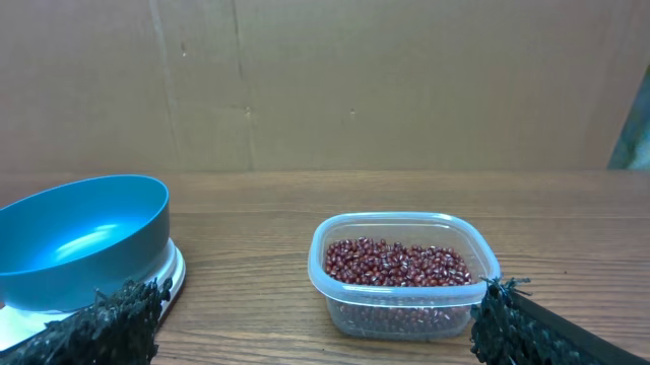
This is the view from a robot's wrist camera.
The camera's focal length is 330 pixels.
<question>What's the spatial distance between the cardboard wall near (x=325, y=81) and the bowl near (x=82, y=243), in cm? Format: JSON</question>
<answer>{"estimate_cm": 41.6}</answer>
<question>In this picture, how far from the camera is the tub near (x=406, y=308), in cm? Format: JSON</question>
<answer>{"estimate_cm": 25.7}</answer>
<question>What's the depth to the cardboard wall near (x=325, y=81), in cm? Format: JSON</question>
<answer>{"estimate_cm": 56.7}</answer>
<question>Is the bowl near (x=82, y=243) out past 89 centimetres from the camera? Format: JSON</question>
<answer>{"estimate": false}</answer>
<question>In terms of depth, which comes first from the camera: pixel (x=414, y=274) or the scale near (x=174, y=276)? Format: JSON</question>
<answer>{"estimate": "pixel (x=414, y=274)"}</answer>
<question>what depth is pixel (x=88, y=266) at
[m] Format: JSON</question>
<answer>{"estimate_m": 0.256}</answer>
